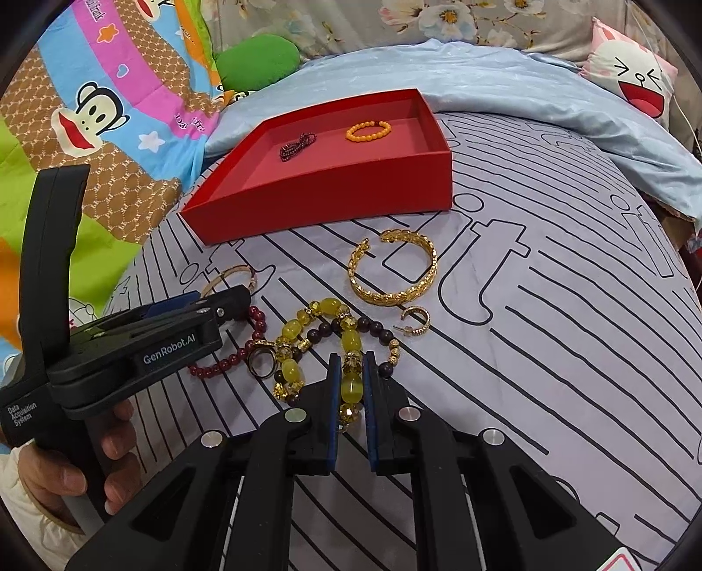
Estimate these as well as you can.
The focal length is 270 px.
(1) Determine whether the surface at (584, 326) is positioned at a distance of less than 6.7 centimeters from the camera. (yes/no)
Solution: no
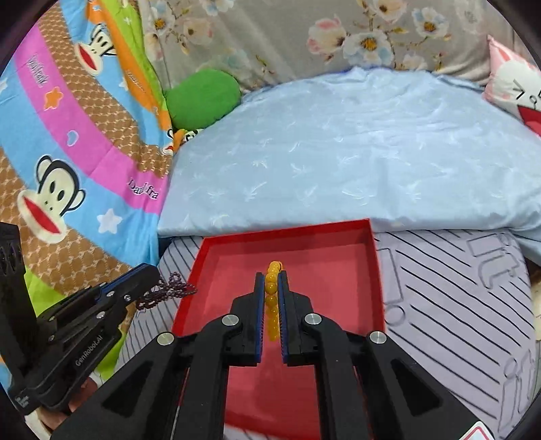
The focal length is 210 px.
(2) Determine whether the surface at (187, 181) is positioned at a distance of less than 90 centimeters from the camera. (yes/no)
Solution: yes
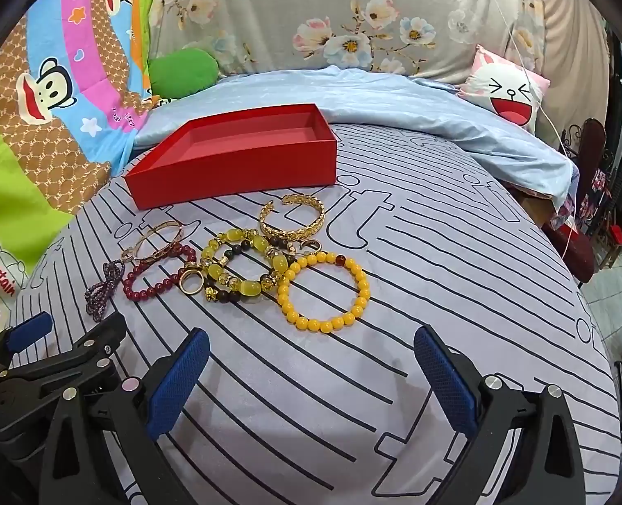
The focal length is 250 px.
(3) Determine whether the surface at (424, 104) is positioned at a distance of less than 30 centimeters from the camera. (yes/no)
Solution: no
